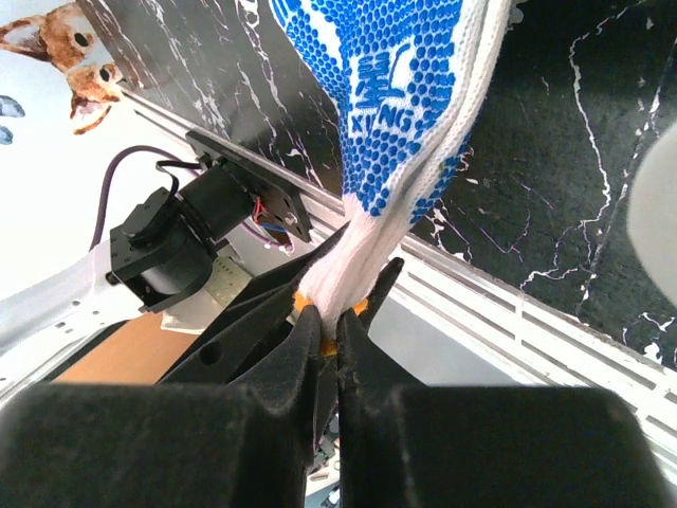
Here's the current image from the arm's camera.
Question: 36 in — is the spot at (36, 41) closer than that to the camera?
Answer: Yes.

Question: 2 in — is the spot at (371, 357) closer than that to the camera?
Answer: No.

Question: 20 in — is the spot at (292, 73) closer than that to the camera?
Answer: Yes.

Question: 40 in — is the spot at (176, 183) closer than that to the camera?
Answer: Yes.

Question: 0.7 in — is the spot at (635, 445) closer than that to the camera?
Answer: No.

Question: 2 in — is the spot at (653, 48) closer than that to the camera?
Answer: No.

